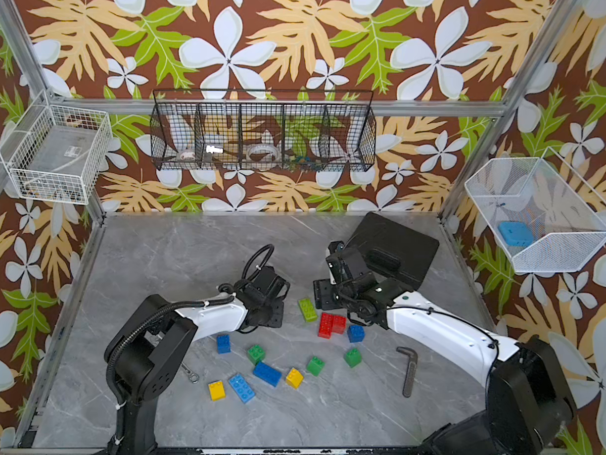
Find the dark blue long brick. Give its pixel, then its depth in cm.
(272, 376), 87.7 cm
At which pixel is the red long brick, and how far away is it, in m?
(329, 325), 0.949 m
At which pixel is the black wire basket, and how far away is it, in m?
(290, 130), 0.978 m
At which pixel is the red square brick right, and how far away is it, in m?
(338, 323), 0.939 m
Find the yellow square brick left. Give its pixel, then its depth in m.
(217, 390), 0.847 m
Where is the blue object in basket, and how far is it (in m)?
(515, 233), 0.823 m
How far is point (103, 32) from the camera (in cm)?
82.4
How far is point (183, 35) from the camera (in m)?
0.828
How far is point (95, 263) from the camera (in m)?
1.111
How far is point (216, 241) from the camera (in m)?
1.164
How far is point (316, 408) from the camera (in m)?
0.842
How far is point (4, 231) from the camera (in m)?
0.795
